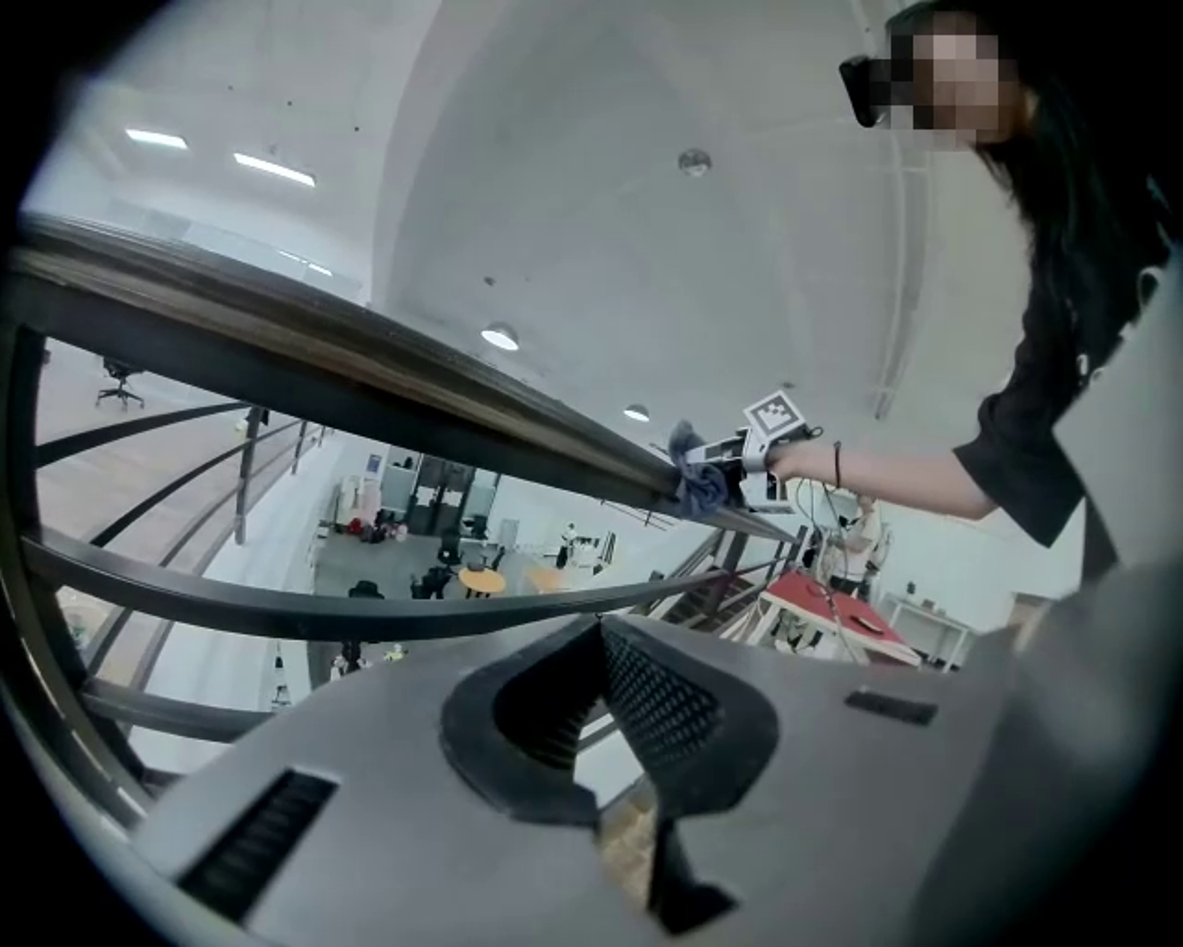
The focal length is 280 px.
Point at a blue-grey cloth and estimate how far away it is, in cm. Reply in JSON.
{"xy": [705, 485], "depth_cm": 42.3}
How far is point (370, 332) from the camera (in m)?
0.154
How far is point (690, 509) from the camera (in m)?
0.448
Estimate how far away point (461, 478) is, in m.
8.472
